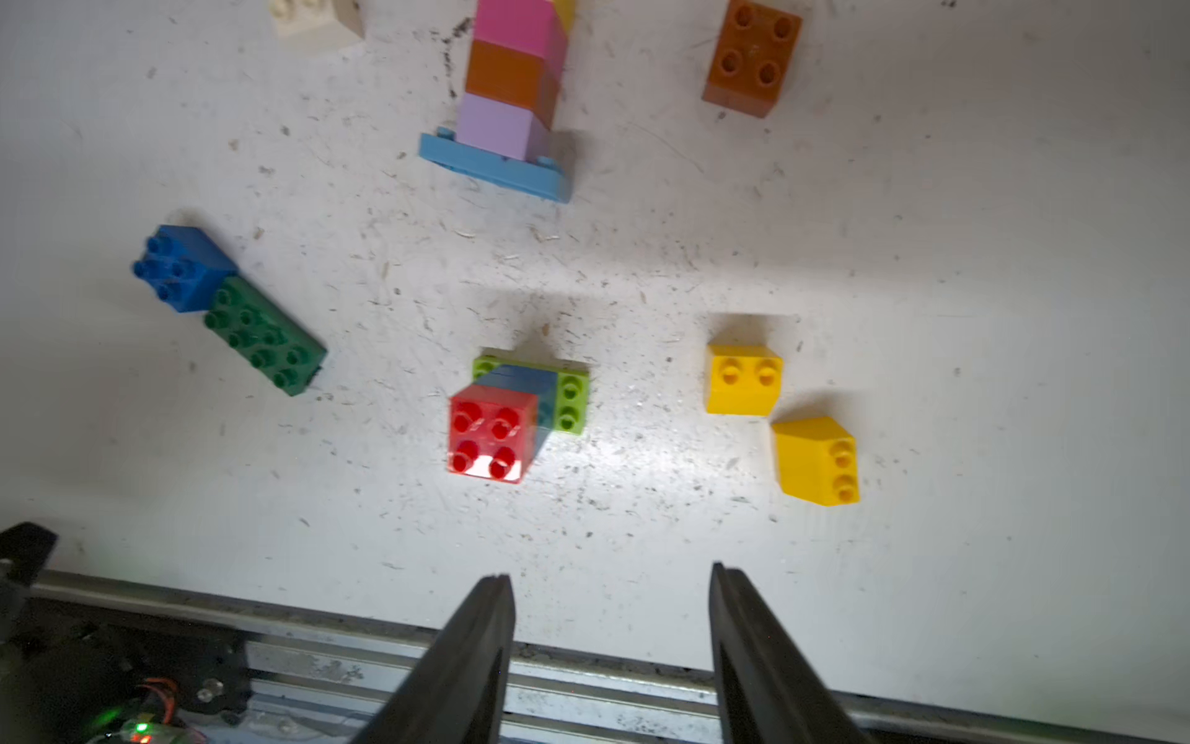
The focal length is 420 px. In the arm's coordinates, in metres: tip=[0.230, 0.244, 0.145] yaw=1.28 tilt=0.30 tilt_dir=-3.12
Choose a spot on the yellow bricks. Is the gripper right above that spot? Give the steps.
Yellow bricks: at (744, 380)
Spot straight below the gripper: (630, 413)
Gap right in the image ≈ 0.054 m
Gap up in the image ≈ 0.026 m
Image right, in the arm's axes = (cos(yaw), sin(yaw)) = (cos(1.28), sin(1.28)) = (0.287, 0.958)
Image up, in the arm's axes = (-sin(yaw), cos(yaw)) = (-0.958, 0.287)
Move = gap right · image right + gap up · image up = 0.054 · (0.287, 0.958) + 0.026 · (-0.958, 0.287) = (-0.009, 0.059) m
Goal = tip + move = (0.230, 0.244) + (-0.009, 0.059) = (0.221, 0.303) m
Length of the move = √((-0.009)² + 0.059²) = 0.060 m
Lined up (within 0.02 m)? 0.060 ≥ 0.02, so no
